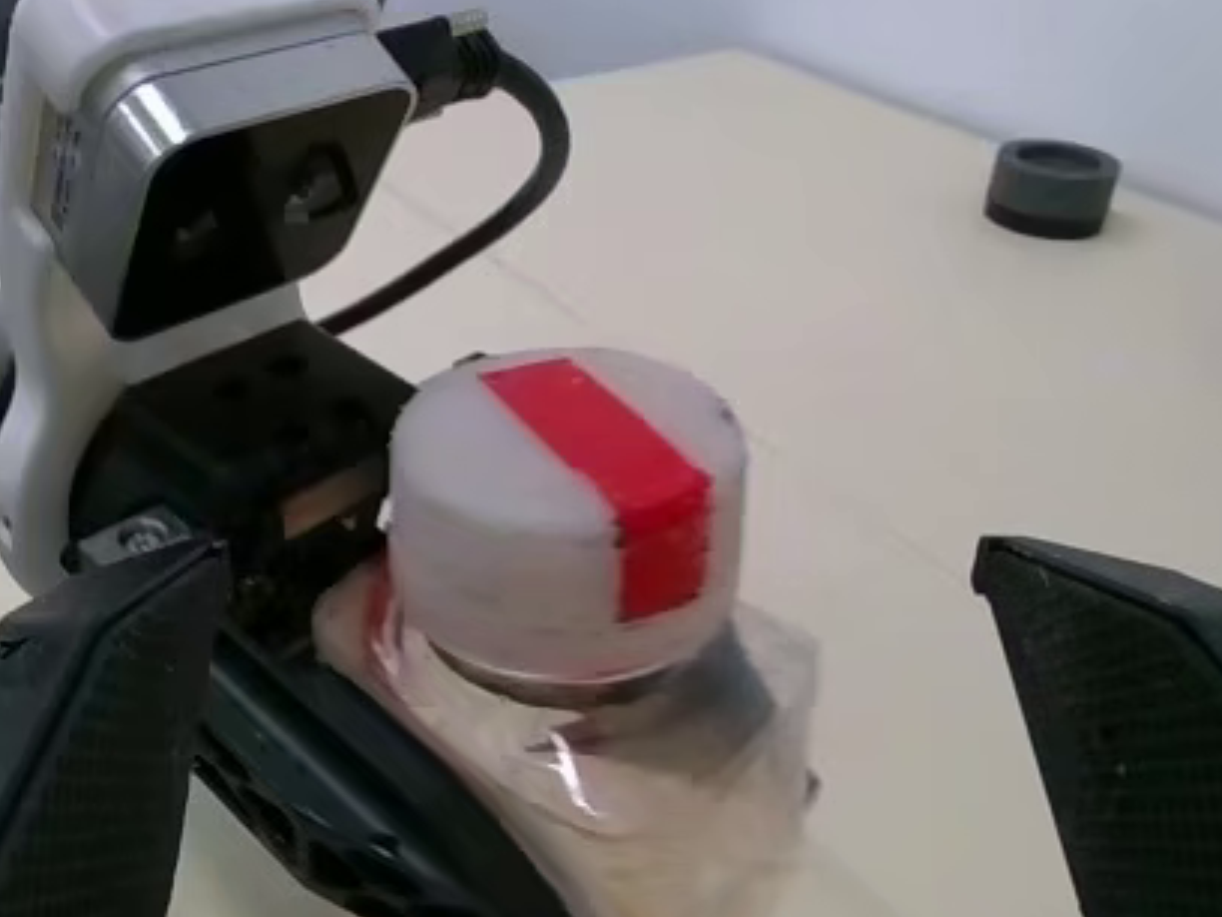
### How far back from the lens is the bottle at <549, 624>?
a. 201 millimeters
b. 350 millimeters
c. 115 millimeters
c

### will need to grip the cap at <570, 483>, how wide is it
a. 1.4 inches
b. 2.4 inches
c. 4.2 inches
a

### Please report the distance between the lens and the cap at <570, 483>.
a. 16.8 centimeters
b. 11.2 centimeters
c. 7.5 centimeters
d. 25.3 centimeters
b

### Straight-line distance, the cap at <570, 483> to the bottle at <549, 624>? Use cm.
1.4 centimeters.

